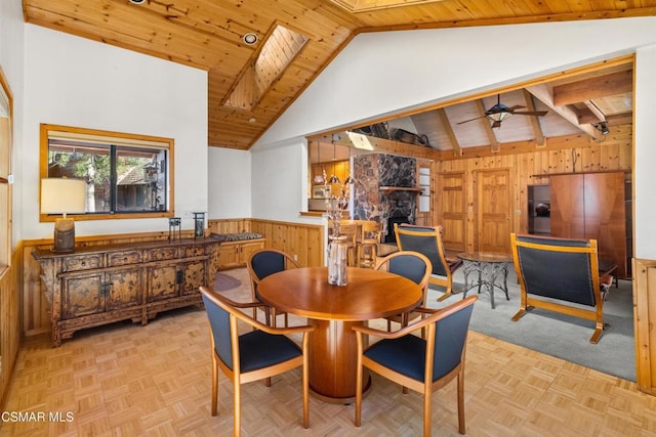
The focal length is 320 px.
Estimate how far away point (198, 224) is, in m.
3.95
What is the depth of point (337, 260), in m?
2.19
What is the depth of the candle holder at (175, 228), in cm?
387.1
